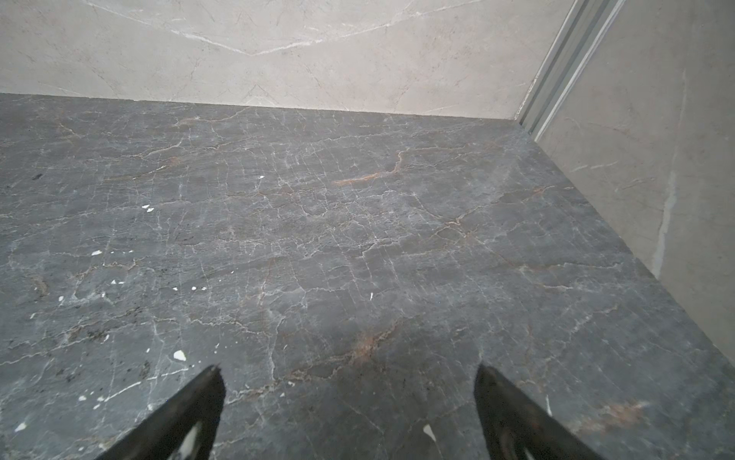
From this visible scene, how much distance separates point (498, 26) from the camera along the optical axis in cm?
34.5

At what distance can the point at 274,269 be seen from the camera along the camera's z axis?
0.211m

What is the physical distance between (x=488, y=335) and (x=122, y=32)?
0.528 metres

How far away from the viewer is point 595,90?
0.349 metres

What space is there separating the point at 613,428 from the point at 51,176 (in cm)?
50.4

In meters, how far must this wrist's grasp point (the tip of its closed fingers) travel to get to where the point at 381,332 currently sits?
0.092

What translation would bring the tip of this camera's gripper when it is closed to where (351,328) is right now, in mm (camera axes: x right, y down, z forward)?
(-3, 15, 89)

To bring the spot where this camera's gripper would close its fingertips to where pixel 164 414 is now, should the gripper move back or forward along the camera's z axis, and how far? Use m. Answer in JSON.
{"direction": "back", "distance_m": 0.026}

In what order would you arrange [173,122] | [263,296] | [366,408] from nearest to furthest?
1. [366,408]
2. [263,296]
3. [173,122]

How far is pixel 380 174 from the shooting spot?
300mm

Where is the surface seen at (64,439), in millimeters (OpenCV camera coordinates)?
(-153, 103, 136)

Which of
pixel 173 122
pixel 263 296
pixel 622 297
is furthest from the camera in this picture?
pixel 173 122

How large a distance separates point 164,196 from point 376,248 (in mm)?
214

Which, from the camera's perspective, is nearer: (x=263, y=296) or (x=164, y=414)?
(x=164, y=414)

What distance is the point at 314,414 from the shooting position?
0.150m

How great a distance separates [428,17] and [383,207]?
0.840 ft

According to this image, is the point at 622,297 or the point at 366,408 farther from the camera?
the point at 622,297

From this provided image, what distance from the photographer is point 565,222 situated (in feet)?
0.883

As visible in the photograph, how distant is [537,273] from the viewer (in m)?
0.226

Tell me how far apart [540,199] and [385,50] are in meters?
0.270

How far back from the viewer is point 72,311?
179 mm

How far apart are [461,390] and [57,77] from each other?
601mm

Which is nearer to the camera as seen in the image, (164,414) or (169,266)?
(164,414)

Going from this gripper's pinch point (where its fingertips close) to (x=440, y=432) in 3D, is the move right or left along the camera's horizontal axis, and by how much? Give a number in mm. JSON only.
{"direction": "right", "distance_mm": 50}

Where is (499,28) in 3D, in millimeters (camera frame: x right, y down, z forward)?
(196, -253, 345)

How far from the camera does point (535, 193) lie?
297mm

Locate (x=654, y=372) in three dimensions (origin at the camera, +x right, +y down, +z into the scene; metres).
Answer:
(0.209, 0.091, 0.179)
